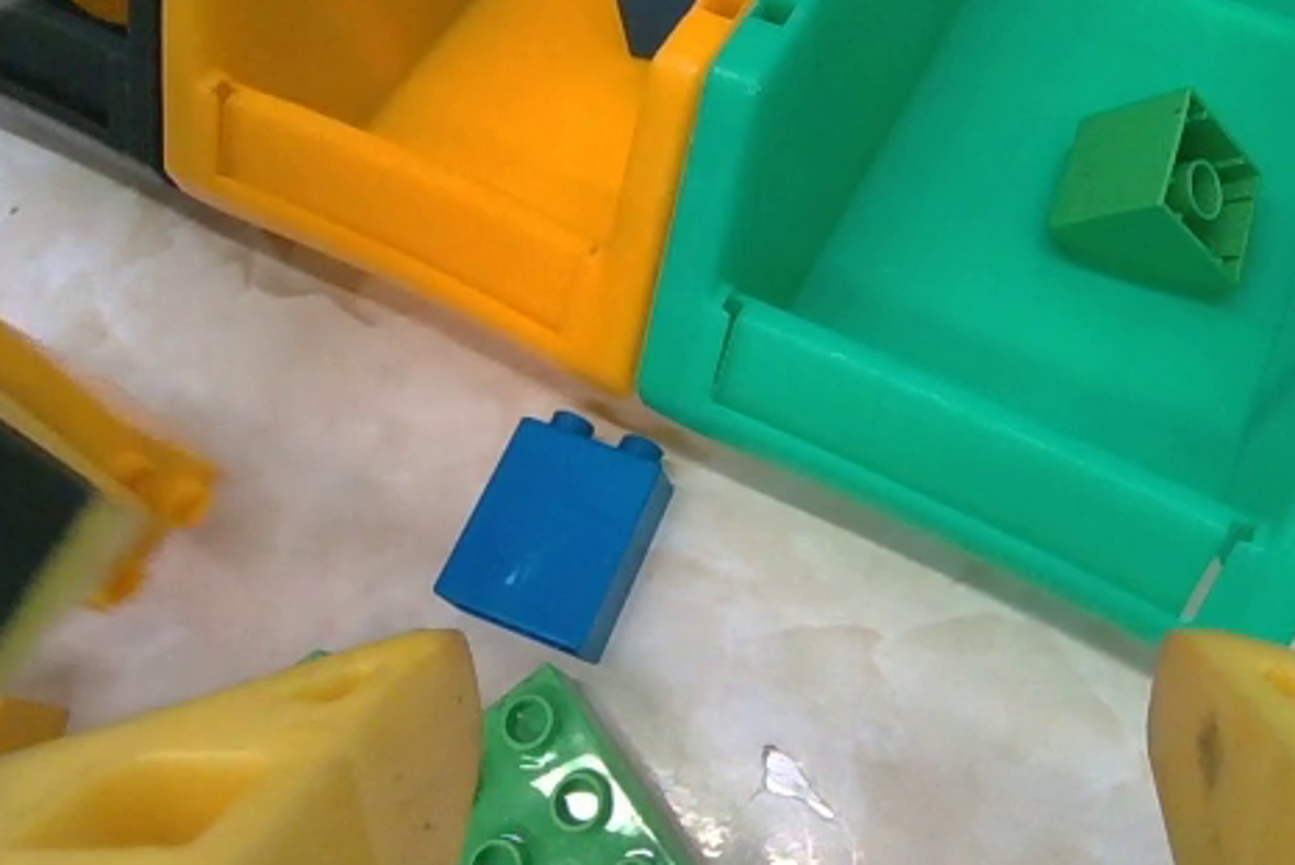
**If a text caption were centered exactly between the green brick at (1157, 193) and the blue brick at (551, 546), on which side of the caption would the green brick at (1157, 193) be: left or right?**
right

**Horizontally in the camera view, the space between the green brick at (1157, 193) and the blue brick at (551, 546) lies on which side of the blue brick at (551, 546), right or left?**
right

